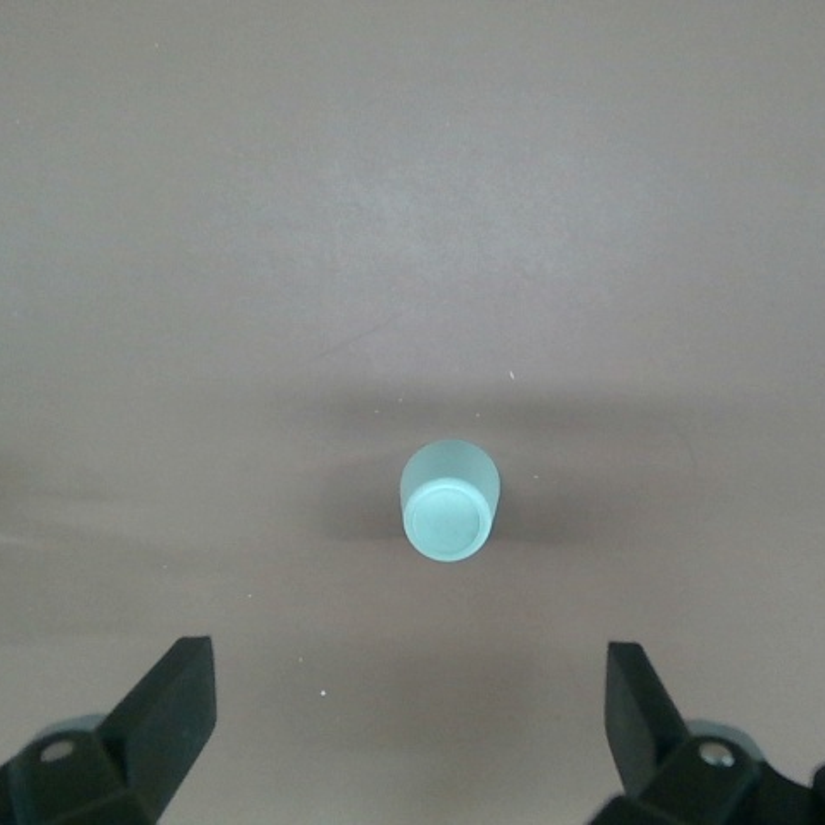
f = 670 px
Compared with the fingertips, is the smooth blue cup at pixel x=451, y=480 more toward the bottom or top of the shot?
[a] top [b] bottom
a
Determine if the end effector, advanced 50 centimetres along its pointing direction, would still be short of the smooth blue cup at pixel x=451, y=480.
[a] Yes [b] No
b
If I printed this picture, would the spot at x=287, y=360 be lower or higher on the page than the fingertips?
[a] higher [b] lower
a
